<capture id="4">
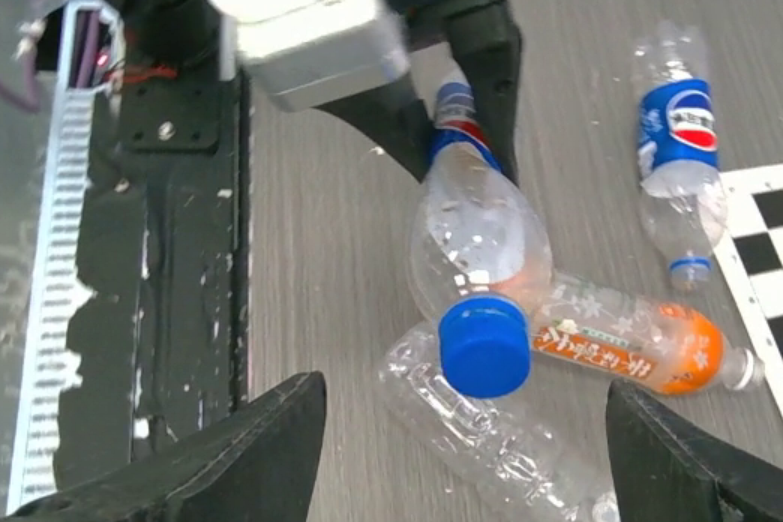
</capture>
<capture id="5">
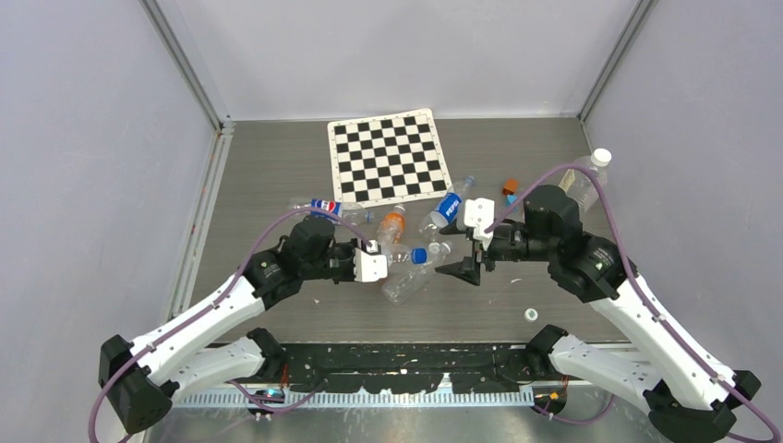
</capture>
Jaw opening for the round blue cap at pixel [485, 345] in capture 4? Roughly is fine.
3 cm
